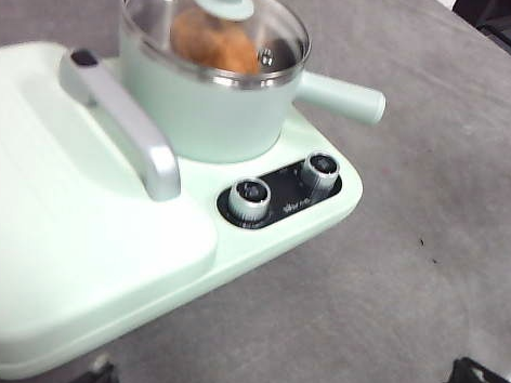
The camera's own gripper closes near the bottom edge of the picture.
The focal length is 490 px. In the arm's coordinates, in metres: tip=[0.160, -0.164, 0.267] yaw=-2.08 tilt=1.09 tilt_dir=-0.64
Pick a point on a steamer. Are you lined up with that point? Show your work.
Steamer: pixel (208, 106)
Spot straight below the gripper: below the image
Gap right in the image ≈ -0.036 m
Gap up in the image ≈ 0.279 m
Image right, in the arm's axes = (cos(yaw), sin(yaw)) = (cos(-2.08), sin(-2.08)) = (-0.487, -0.873)
Image up, in the arm's axes = (-sin(yaw), cos(yaw)) = (0.873, -0.487)
Move = gap right · image right + gap up · image up = -0.036 · (-0.487, -0.873) + 0.279 · (0.873, -0.487) = (0.261, -0.104) m
Goal = tip + move = (0.160, -0.164) + (0.261, -0.104) = (0.421, -0.268) m
Length of the move = √(0.261² + (-0.104)²) = 0.281 m
Lined up (within 0.02 m)? 0.281 ≥ 0.02, so no
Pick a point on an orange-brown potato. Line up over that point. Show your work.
Orange-brown potato: pixel (210, 41)
Spot straight below the gripper: below the image
Gap right in the image ≈ -0.041 m
Gap up in the image ≈ 0.326 m
Image right, in the arm's axes = (cos(yaw), sin(yaw)) = (cos(-2.08), sin(-2.08)) = (-0.487, -0.873)
Image up, in the arm's axes = (-sin(yaw), cos(yaw)) = (0.873, -0.487)
Move = gap right · image right + gap up · image up = -0.041 · (-0.487, -0.873) + 0.326 · (0.873, -0.487) = (0.305, -0.123) m
Goal = tip + move = (0.160, -0.164) + (0.305, -0.123) = (0.465, -0.287) m
Length of the move = √(0.305² + (-0.123)²) = 0.329 m
Lined up to begin with (within 0.02 m)? 0.329 ≥ 0.02, so no
